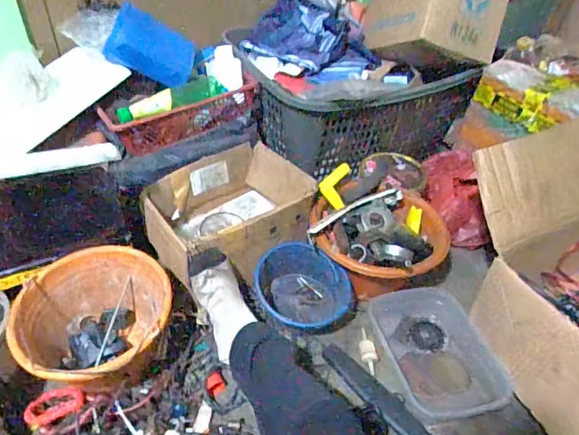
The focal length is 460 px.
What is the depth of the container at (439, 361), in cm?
87.0
